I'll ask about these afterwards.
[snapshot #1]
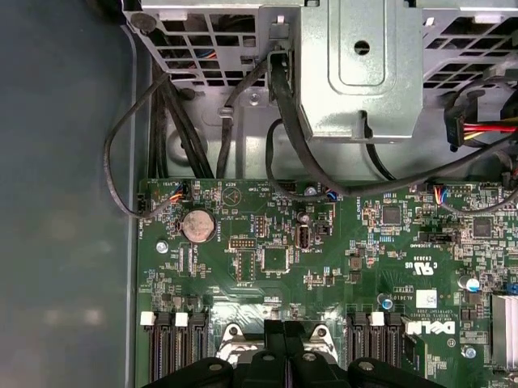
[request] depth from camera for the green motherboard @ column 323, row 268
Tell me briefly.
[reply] Depth: 203mm.
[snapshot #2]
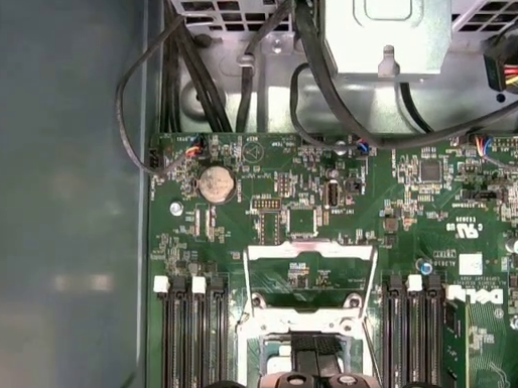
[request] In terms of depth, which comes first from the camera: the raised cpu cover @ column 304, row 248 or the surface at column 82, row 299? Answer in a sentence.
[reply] The surface at column 82, row 299 sits closer.
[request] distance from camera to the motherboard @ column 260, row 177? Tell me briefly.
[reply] Approximately 231mm.
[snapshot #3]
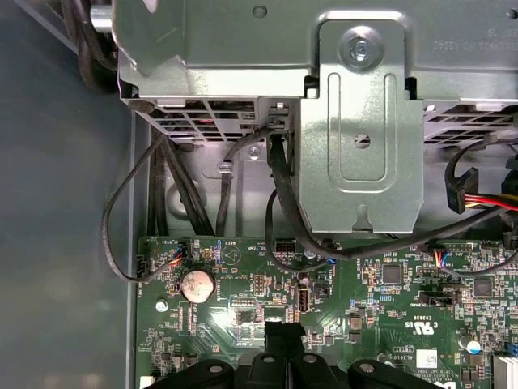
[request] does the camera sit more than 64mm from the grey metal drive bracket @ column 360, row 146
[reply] Yes
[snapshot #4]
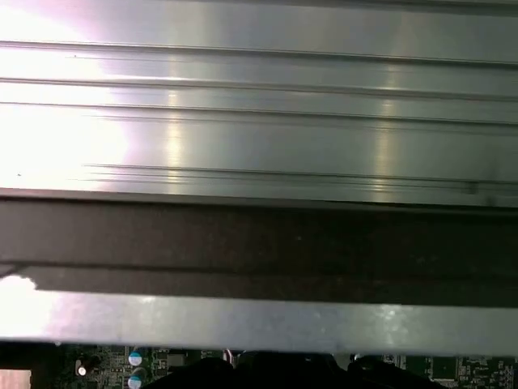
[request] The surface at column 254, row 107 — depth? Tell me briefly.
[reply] Estimated at 211mm.
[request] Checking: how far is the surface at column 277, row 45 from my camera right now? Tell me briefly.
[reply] Approximately 210mm.
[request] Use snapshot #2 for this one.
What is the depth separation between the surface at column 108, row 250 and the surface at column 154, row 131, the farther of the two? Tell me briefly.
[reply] Around 51mm deeper.
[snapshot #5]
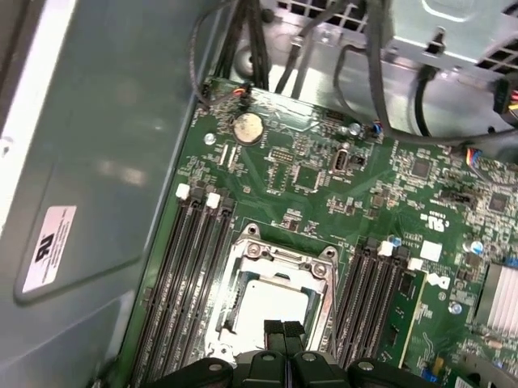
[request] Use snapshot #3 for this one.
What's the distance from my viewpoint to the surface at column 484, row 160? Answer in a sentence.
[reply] I'd say 218mm.
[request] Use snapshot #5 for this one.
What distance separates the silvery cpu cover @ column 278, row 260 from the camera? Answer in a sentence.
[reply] I'd estimate 214mm.
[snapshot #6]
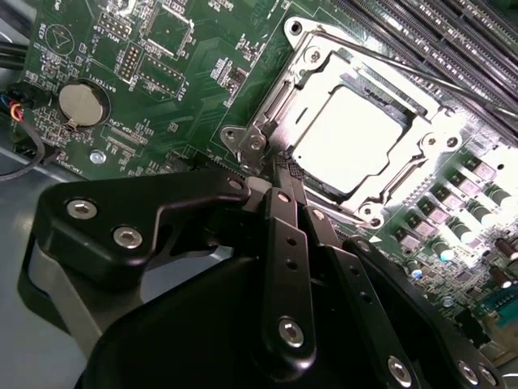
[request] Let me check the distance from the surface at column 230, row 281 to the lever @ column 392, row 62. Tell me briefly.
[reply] Looks like 117mm.
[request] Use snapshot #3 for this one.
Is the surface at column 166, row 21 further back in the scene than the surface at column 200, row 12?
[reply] No
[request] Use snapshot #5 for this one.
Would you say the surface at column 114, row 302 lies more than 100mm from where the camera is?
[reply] Yes
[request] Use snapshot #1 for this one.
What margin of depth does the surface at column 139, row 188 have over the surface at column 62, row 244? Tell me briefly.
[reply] Roughly 72mm.
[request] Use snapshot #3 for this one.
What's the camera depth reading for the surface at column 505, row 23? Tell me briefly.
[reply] Estimated at 125mm.
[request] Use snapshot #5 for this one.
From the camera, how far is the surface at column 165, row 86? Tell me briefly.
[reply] About 171mm from the camera.
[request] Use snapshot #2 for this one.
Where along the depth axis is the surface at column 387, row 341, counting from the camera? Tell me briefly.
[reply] Looks like 222mm.
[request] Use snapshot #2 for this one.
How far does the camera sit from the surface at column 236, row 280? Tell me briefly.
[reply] Roughly 231mm from the viewpoint.
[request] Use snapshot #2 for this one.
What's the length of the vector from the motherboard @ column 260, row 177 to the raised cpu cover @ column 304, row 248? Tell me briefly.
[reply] approx 48mm
